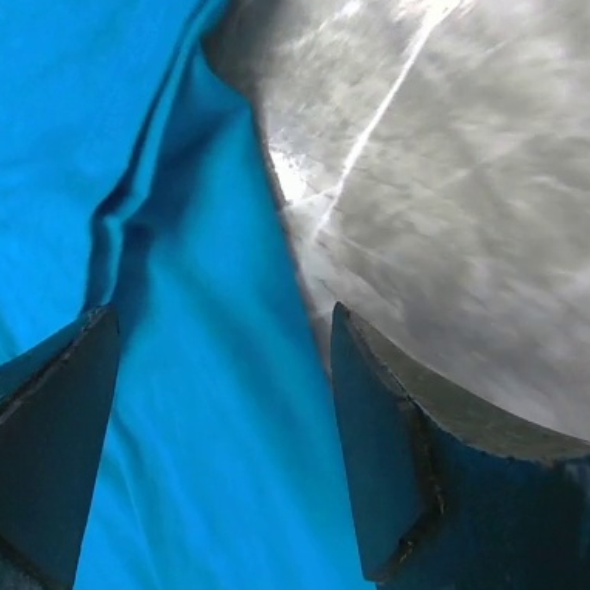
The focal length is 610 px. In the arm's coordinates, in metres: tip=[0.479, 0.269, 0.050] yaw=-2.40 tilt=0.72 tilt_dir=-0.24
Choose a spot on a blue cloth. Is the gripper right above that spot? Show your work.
Blue cloth: pixel (17, 149)
Going straight down, the gripper lands at: (273, 282)
Offset right in the image ≈ -0.090 m
Offset up in the image ≈ 0.034 m
Image right, in the arm's axes = (cos(yaw), sin(yaw)) = (cos(-2.40), sin(-2.40)) = (-0.737, -0.675)
Image up, in the arm's axes = (-sin(yaw), cos(yaw)) = (0.675, -0.737)
Move = offset right × image right + offset up × image up = -0.090 × (-0.737, -0.675) + 0.034 × (0.675, -0.737) = (0.089, 0.036) m
New position = tip + move = (0.479, 0.269) + (0.089, 0.036) = (0.568, 0.305) m
Length of the move = √(0.089² + 0.036²) = 0.096 m
Lined up (within 0.02 m)? 0.096 ≥ 0.02, so no
